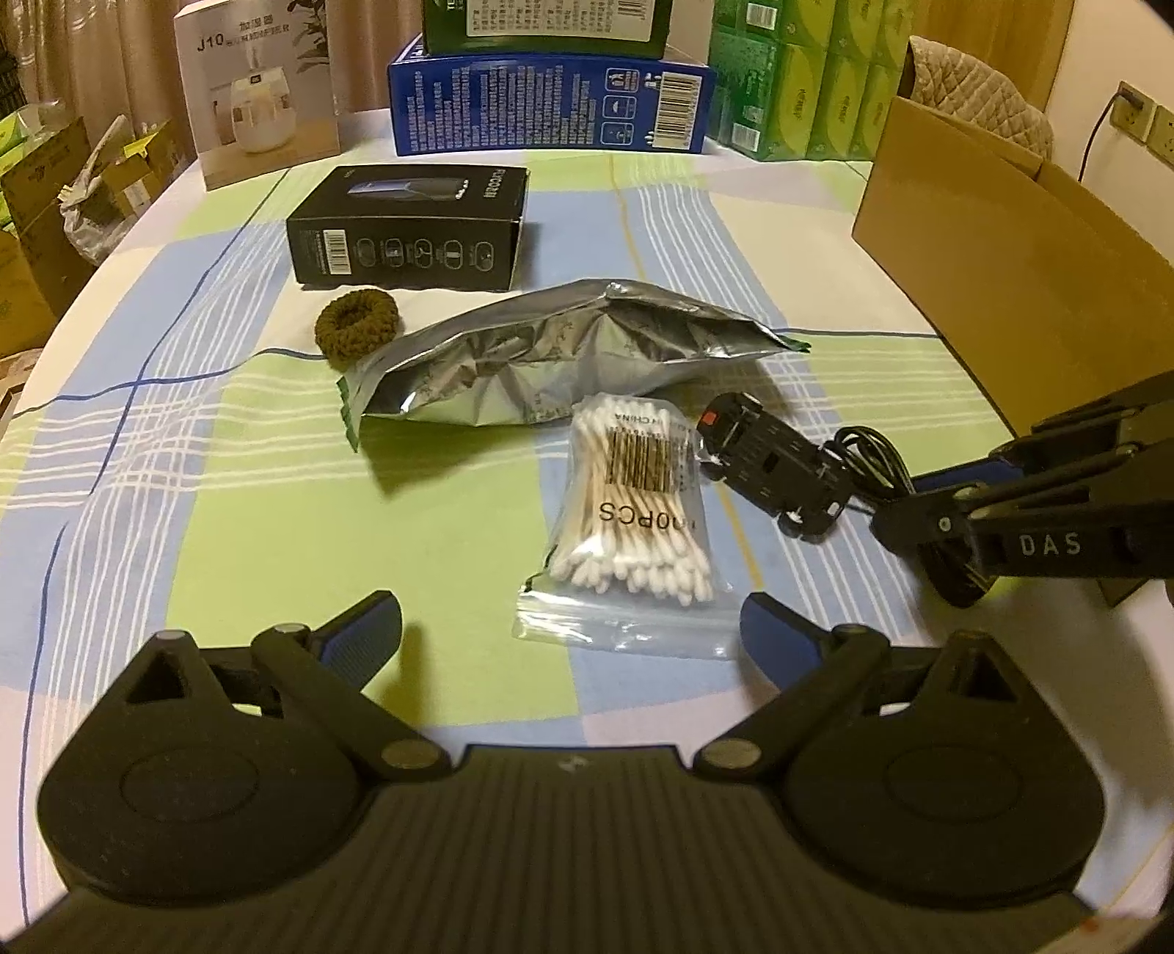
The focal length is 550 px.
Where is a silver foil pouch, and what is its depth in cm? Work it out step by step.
Pixel: (519, 359)
Opposite edges: (553, 287), (580, 400)
Apparent size = √((580 - 553)² + (400 - 287)²) = 116 px
Physical size ≈ 4.5 cm
Distance from the camera = focal length × physical size / apparent size = 550 × 4.5 / 116 = 21.3 cm
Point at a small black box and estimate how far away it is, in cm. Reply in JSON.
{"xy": [405, 227], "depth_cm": 25.1}
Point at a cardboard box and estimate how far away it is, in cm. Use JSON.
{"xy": [450, 104], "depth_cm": 37.7}
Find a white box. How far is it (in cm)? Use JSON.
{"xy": [254, 61], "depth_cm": 30.2}
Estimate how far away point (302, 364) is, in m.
0.240
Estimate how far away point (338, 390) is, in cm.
23.0
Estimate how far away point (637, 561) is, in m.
0.172
